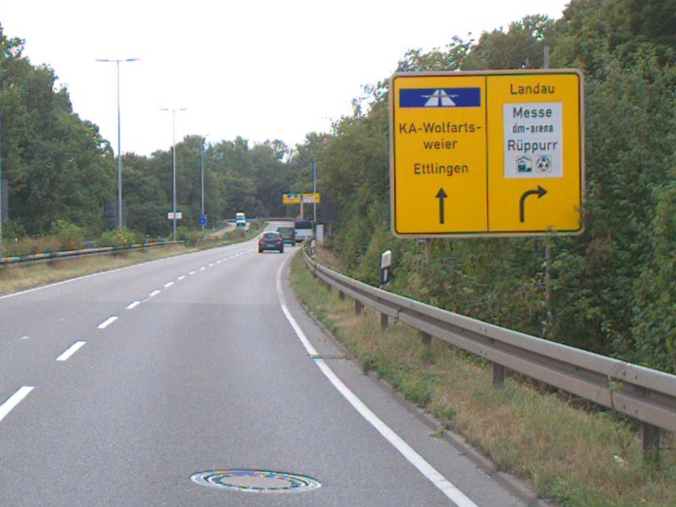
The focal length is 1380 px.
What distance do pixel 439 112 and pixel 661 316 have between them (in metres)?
4.64

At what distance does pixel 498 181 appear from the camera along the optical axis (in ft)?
66.3

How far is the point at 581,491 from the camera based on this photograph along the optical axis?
8.08m

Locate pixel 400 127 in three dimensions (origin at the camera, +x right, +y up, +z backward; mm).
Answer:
(895, 1735, -20113)

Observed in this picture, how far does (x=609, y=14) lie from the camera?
246 ft

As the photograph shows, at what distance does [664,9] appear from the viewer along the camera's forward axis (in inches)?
2326

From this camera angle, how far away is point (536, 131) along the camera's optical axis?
66.5 feet

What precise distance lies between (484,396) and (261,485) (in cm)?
364

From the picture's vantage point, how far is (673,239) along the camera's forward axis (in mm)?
17078

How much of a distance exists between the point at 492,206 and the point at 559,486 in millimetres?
12037

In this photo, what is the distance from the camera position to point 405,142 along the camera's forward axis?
2013cm

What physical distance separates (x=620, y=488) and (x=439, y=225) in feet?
39.9

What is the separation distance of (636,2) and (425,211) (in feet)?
140

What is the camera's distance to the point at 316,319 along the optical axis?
26.1 m

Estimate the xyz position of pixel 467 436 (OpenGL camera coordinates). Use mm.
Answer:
(989, -1351, -10893)

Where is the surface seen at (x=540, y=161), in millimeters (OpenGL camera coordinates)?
(2887, 1264, -20306)

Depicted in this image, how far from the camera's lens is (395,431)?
11647 mm
